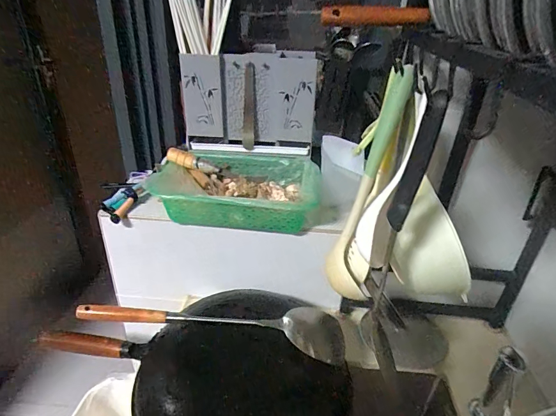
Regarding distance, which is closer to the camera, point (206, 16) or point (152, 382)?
point (152, 382)

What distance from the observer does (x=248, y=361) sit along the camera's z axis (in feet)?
1.644

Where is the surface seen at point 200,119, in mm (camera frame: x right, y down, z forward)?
(-127, -146, 618)

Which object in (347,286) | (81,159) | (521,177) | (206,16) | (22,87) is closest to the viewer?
(347,286)

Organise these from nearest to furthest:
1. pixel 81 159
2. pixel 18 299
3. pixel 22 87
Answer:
1. pixel 22 87
2. pixel 81 159
3. pixel 18 299

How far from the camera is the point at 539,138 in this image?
1.585 feet

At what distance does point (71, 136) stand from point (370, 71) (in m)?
0.579

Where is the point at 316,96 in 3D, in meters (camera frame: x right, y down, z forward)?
(0.060, -0.176, 0.590)

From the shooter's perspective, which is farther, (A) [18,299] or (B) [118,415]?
(A) [18,299]

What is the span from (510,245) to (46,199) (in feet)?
3.053

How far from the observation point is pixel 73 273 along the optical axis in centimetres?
97.4

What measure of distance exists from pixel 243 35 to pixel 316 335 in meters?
0.462

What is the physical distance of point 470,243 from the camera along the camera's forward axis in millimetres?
608

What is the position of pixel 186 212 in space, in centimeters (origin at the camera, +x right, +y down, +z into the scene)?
(-13.6, 0.6, 55.8)

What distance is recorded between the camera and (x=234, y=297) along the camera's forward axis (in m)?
0.557

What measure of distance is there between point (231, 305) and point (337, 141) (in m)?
0.299

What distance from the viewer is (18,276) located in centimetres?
95.7

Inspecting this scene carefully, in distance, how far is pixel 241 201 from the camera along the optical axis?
526 millimetres

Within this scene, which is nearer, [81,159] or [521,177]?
[521,177]

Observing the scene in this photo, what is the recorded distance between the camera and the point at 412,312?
2.022 feet

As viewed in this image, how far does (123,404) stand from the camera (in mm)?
638

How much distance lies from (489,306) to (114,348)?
58.8cm

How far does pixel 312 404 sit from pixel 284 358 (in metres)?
0.065
